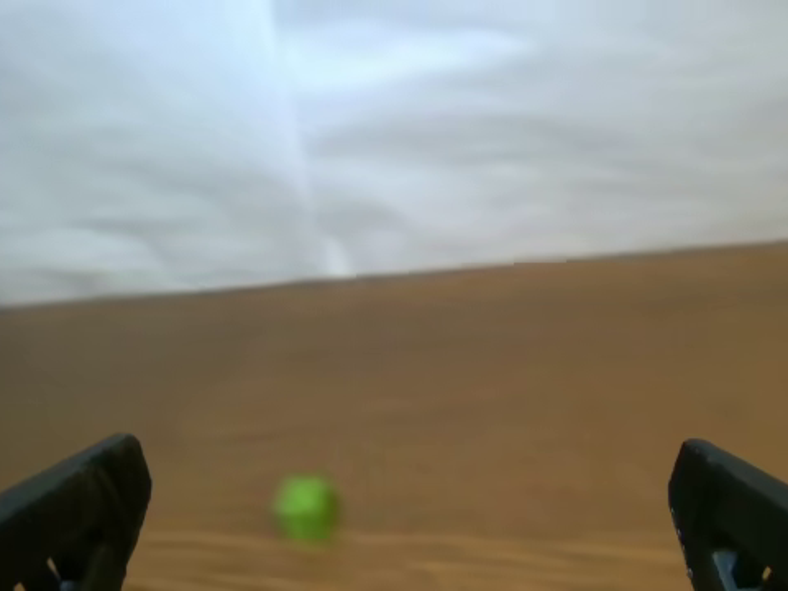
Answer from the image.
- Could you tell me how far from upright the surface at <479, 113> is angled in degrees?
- Around 1°
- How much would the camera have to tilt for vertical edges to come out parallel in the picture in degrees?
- Around 27°
